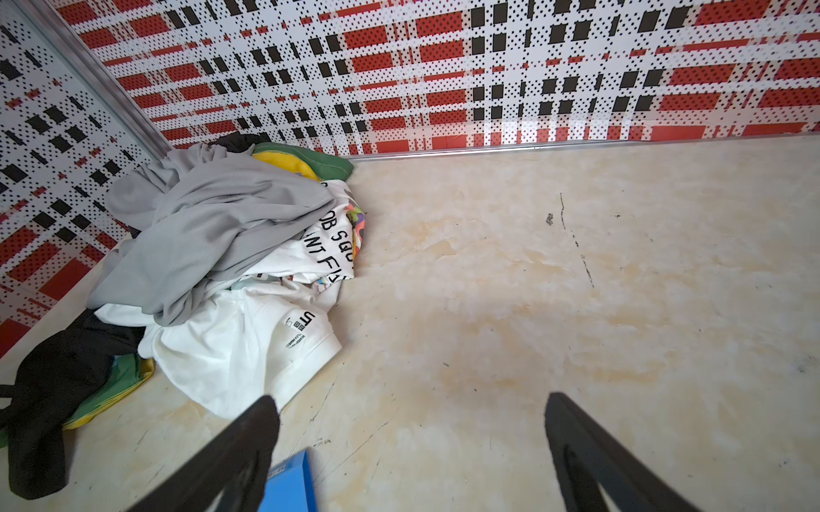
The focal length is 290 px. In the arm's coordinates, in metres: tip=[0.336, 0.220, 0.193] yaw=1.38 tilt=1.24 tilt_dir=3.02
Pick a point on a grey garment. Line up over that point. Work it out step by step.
Grey garment: at (237, 205)
Where the gripper would land: (454, 487)
Offset right in the image: about -0.203 m
Offset up in the image: about 0.220 m
Image right, in the arm's axes = (cos(yaw), sin(yaw)) = (cos(1.38), sin(1.38)) = (0.190, 0.982)
Image up, in the arm's axes = (-sin(yaw), cos(yaw)) = (-0.982, 0.190)
Move = offset right * image right + offset up * image up = -0.203 * (0.190, 0.982) + 0.220 * (-0.982, 0.190) = (-0.255, -0.158) m
Target = tip + move = (0.336, 0.220) + (-0.255, -0.158) = (0.081, 0.062) m
Length of the move = sqrt((-0.255)^2 + (-0.158)^2) = 0.300 m
Already lined up (within 0.02 m)? 0.300 >= 0.02, so no
